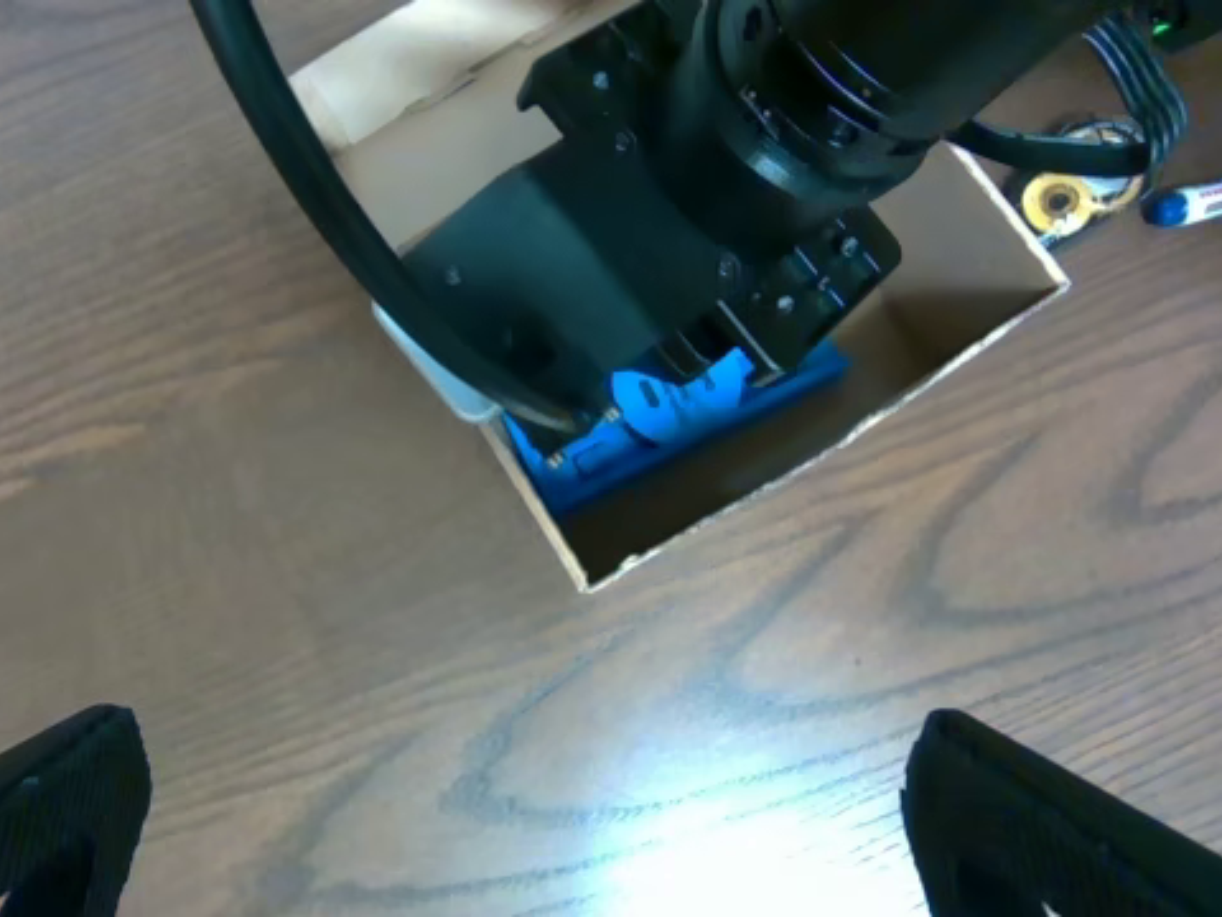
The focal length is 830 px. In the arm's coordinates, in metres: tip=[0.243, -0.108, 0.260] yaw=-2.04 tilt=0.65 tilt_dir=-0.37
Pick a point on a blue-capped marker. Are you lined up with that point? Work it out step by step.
Blue-capped marker: at (1187, 205)
Spot straight below the gripper: (563, 652)
Error right in the picture: about 0.269 m
Error up in the picture: about 0.190 m
Picture right, in the arm's axes = (cos(yaw), sin(yaw)) = (cos(-2.04), sin(-2.04)) = (-0.452, -0.892)
Picture up, in the arm's axes = (-sin(yaw), cos(yaw)) = (0.892, -0.452)
Move = error right * picture right + error up * picture up = 0.269 * (-0.452, -0.892) + 0.190 * (0.892, -0.452) = (0.048, -0.326) m
Target = tip + move = (0.243, -0.108) + (0.048, -0.326) = (0.291, -0.434) m
Length of the move = sqrt(0.048^2 + (-0.326)^2) = 0.330 m
Lined up (within 0.02 m)? 0.330 >= 0.02, so no
